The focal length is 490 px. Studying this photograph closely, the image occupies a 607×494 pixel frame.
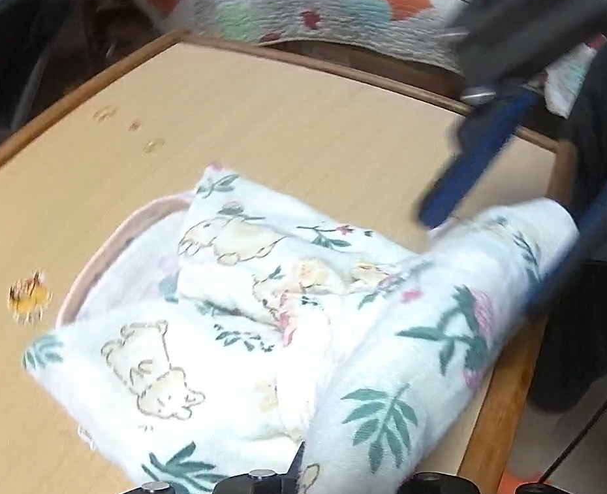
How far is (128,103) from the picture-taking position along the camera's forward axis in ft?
1.371

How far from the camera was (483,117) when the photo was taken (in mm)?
180

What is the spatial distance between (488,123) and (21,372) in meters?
0.255

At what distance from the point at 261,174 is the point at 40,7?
0.596 m

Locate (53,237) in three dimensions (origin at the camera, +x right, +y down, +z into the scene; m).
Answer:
(-0.166, -0.013, 0.299)

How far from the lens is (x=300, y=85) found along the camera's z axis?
43.7cm

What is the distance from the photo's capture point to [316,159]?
0.354m

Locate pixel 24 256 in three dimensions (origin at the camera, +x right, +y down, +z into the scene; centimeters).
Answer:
(-18.4, -0.2, 28.8)

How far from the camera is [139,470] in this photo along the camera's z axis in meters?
0.184

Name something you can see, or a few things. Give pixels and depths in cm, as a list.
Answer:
- light wooden table (35, 161): 36.3 cm

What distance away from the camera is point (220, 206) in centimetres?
28.4

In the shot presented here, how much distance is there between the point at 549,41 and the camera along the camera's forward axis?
167mm

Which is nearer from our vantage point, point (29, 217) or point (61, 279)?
point (61, 279)

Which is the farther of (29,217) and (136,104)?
(136,104)

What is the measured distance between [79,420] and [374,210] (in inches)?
8.46

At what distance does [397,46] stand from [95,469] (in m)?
0.905

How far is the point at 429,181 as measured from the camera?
34.1 cm
